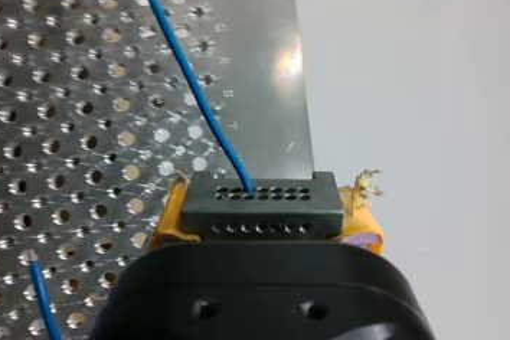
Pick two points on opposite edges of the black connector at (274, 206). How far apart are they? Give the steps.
Real span ~ 4.2 cm
Opposite edges: (183, 206), (342, 206)
Apparent span = 342 - 183 = 159 px
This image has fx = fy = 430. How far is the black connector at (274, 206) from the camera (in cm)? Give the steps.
Distance = focal length * real span / apparent span = 430 * 4.2 / 159 = 11.4 cm
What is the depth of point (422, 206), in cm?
29.3
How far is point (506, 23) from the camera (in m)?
0.307
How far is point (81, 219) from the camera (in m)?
0.249
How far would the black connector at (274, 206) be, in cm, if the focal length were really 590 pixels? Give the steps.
Distance = focal length * real span / apparent span = 590 * 4.2 / 159 = 15.6 cm
